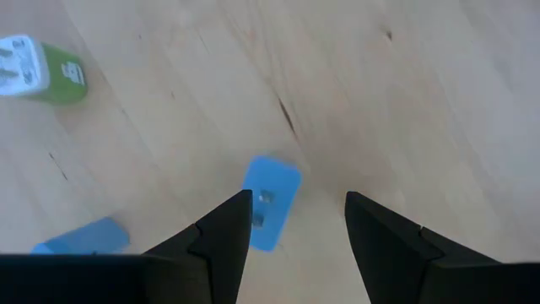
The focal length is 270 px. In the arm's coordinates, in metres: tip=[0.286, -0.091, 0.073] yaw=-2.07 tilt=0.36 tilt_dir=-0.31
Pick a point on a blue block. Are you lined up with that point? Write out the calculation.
Blue block: at (272, 180)
Spot straight below the gripper: (296, 191)
Offset right in the picture ≈ -0.013 m
Offset up in the picture ≈ 0.005 m
Picture right, in the arm's axes = (cos(yaw), sin(yaw)) = (cos(-2.07), sin(-2.07)) = (-0.479, -0.878)
Picture up, in the arm's axes = (-sin(yaw), cos(yaw)) = (0.878, -0.479)
Move = offset right × picture right + offset up × picture up = -0.013 × (-0.479, -0.878) + 0.005 × (0.878, -0.479) = (0.011, 0.009) m
Goal = tip + move = (0.286, -0.091) + (0.011, 0.009) = (0.297, -0.082) m
Length of the move = √(0.011² + 0.009²) = 0.014 m
Lined up (within 0.02 m)? 0.014 < 0.02, so yes
